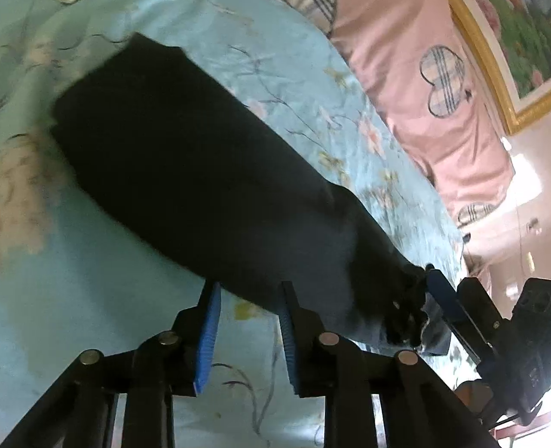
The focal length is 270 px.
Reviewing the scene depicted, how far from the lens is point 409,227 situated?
0.475 m

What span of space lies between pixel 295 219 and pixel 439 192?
77.2cm

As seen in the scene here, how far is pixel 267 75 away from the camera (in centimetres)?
32.3

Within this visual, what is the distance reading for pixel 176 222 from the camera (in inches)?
5.84

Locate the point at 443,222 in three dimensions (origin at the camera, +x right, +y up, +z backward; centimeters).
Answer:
(54.4, 0.1, -73.0)

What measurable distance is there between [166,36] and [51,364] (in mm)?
305

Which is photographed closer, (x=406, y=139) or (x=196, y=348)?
(x=196, y=348)

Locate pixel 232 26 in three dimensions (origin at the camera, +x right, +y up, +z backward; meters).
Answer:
(-0.058, 0.301, -0.317)

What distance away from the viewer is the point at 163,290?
13.7 cm

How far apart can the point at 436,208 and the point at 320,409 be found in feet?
2.351

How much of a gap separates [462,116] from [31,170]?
0.889 m

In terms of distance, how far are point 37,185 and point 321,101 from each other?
422 millimetres

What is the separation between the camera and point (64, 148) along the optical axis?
0.374 ft

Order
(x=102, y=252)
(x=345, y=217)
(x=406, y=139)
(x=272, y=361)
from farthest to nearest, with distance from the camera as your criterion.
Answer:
1. (x=406, y=139)
2. (x=345, y=217)
3. (x=272, y=361)
4. (x=102, y=252)

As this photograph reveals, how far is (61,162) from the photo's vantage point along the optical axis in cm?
11.3

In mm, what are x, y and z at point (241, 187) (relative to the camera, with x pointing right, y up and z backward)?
(-23, 25, -179)

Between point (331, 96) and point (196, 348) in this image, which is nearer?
point (196, 348)

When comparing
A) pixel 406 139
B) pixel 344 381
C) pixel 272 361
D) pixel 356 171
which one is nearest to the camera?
pixel 344 381

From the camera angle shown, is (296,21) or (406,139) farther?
(406,139)

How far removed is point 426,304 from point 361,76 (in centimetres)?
51.6

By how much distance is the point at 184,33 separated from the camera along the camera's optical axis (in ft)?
0.784

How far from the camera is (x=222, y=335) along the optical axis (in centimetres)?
15.3

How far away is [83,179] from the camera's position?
0.120m
